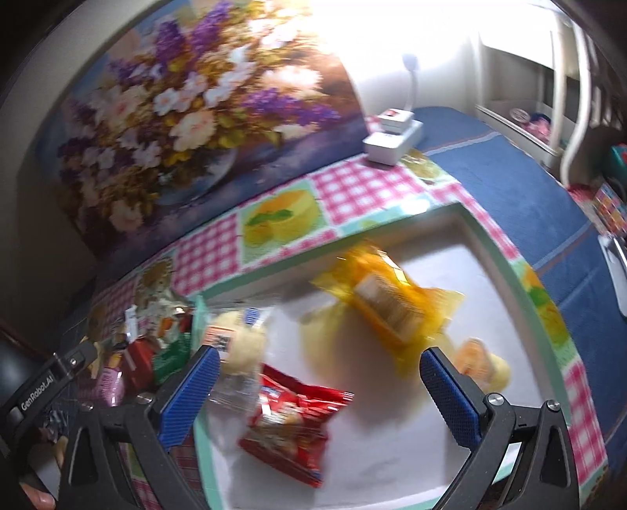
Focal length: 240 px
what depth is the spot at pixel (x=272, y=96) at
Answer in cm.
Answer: 26.7 cm.
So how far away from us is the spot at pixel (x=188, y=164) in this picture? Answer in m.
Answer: 0.306 m or so.
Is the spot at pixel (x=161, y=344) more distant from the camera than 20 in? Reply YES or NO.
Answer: NO.
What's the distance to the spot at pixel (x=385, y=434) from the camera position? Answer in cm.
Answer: Looks like 14.6 cm.
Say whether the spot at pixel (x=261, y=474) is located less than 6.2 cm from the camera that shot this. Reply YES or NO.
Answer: NO.
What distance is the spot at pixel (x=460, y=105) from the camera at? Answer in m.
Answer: Approximately 0.381 m.
